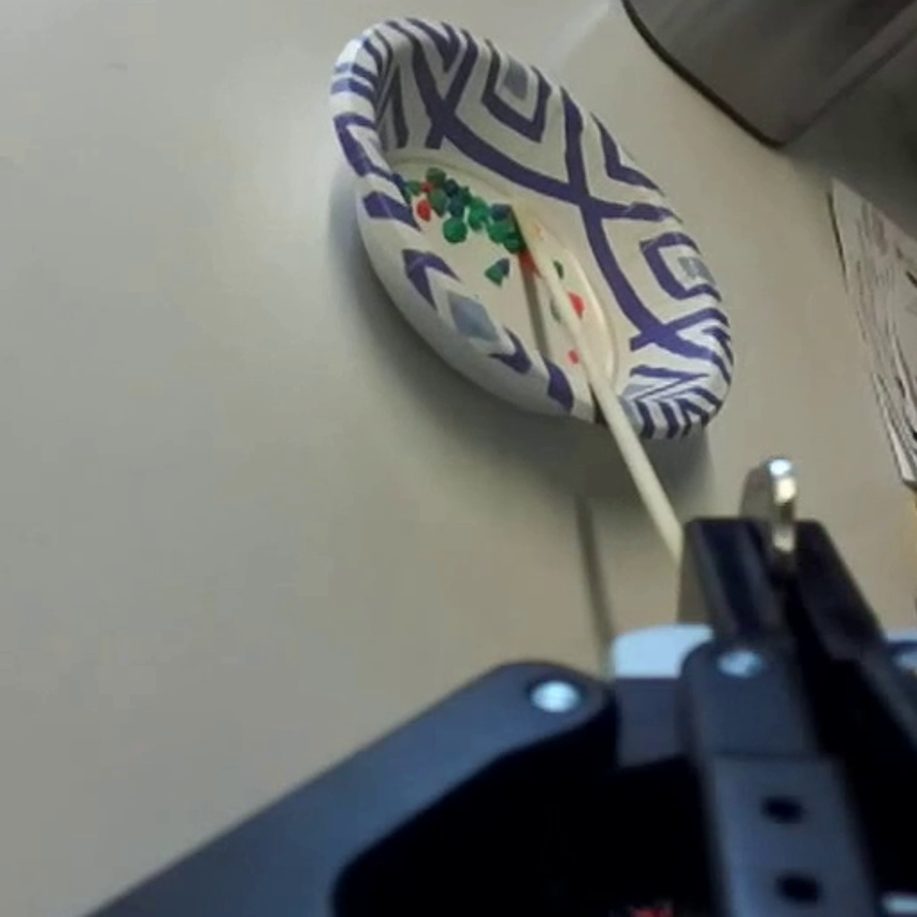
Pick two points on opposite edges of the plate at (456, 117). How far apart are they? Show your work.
True span ~ 14.2 cm
Edge pixels: (339, 57), (706, 424)
Apparent span = sqrt((706 - 339)**2 + (424 - 57)**2) = 519 px
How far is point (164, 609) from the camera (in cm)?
26.2
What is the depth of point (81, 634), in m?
0.25
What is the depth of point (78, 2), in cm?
34.8
